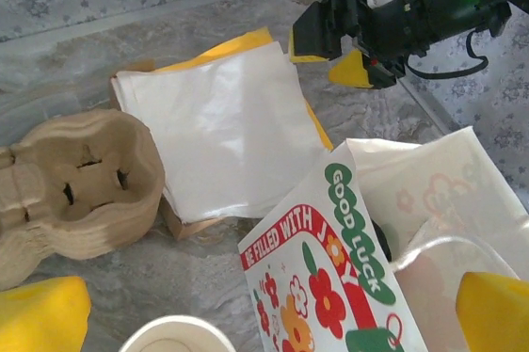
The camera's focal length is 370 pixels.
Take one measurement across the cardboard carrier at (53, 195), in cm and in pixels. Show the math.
True size ≈ 12.2 cm
Edges: (39, 124), (66, 256)
Size in pixels = √((66 − 39)² + (256 − 124)²) = 135 px
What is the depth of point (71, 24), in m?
0.527
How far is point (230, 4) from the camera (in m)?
0.619
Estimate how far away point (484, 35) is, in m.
0.598
